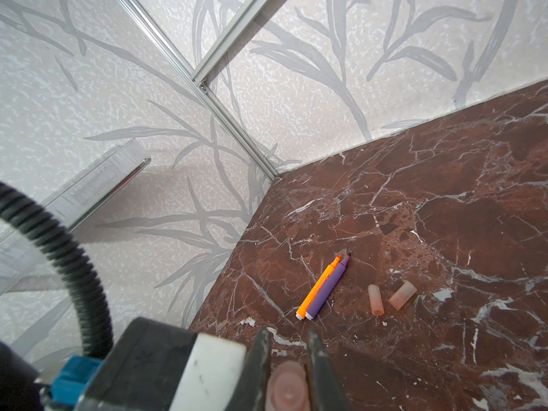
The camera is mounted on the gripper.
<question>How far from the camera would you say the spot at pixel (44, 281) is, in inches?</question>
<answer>19.6 in</answer>
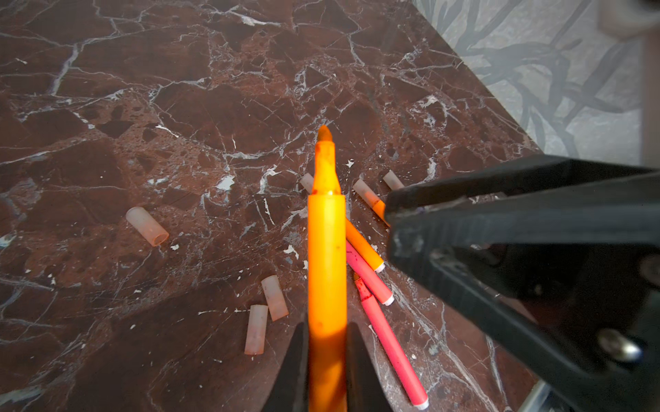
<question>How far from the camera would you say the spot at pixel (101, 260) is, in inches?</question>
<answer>7.9 in</answer>
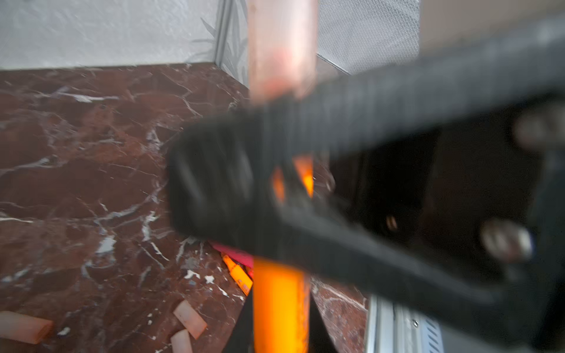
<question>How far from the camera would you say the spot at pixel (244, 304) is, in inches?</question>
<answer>2.9 in</answer>
